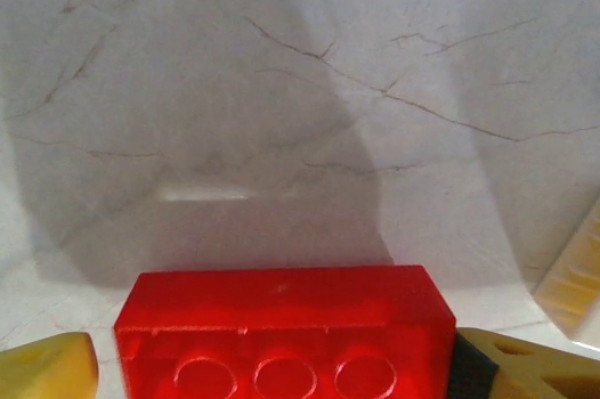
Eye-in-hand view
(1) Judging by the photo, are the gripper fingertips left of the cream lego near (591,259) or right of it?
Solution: left
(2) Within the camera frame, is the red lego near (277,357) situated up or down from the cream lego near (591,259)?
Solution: down
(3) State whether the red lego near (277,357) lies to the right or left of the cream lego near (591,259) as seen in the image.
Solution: left
